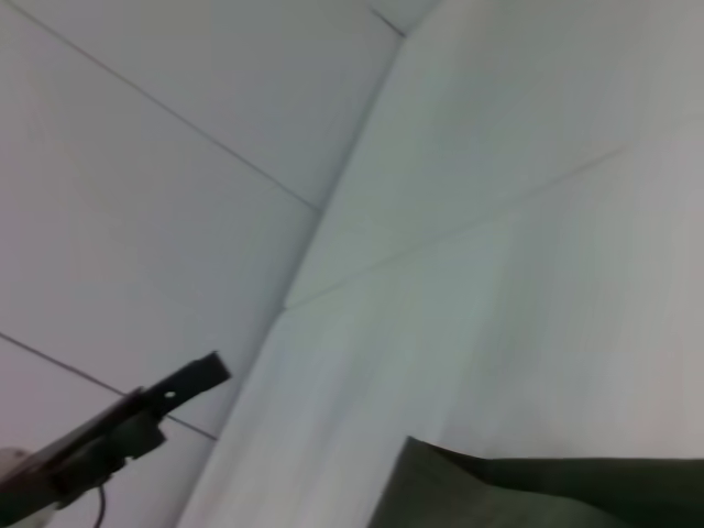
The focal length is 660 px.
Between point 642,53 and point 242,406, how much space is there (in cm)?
63.6

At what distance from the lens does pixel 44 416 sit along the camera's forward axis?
2.739ft

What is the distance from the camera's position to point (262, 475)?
712 mm

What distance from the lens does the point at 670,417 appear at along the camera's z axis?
32.3 cm

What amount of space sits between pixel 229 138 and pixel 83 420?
0.462m

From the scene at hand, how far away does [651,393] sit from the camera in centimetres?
34.1

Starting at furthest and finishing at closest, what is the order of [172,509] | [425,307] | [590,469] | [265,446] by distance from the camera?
[172,509]
[265,446]
[425,307]
[590,469]

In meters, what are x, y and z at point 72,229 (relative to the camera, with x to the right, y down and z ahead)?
(-0.379, -0.051, 0.892)

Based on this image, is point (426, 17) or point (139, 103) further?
point (426, 17)

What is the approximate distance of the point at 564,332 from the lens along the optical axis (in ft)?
1.382

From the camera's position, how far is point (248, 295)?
1008 millimetres

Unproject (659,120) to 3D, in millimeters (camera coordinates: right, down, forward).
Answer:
(205, -100, 458)

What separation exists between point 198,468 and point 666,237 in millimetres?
718

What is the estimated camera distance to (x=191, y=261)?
97.2 cm

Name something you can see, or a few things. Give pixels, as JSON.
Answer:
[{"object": "shirt", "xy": [528, 496]}]

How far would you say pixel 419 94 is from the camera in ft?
3.136

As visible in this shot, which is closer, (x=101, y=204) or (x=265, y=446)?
(x=265, y=446)

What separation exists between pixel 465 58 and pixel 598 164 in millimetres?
427
